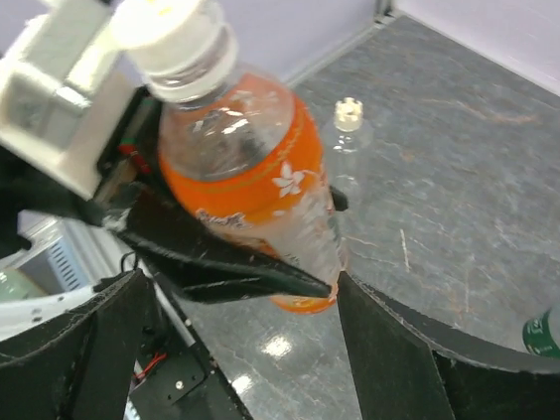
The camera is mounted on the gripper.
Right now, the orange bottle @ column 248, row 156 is 48mm from the gripper tips.
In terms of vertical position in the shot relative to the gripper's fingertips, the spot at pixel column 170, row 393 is further down.
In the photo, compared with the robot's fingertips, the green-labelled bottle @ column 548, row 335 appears lower.
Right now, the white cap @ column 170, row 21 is 90mm from the gripper tips.
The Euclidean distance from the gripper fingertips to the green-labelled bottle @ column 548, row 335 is 397mm.
